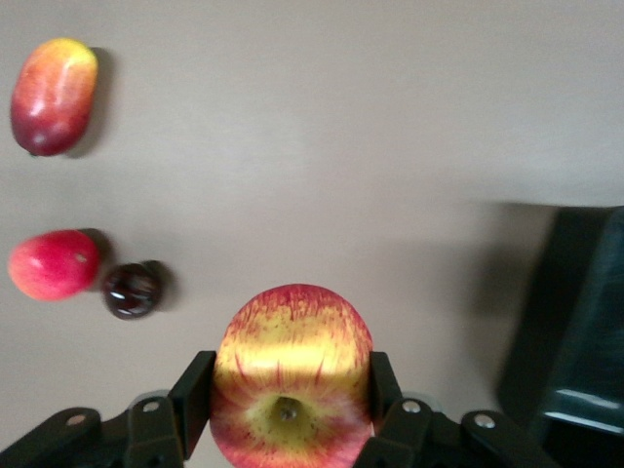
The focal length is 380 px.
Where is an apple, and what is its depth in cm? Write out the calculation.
Position in the image: (289, 394)
Edges: (212, 375), (368, 377)
Span in the image = √((368 − 212)² + (377 − 375)²) = 156 px
Actual span ≈ 6.0 cm
Depth = focal length × actual span / span in the image = 380 × 6.0 / 156 = 14.6 cm
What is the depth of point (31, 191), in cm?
42.7
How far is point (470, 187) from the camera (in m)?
0.37
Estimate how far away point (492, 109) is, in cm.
35.9
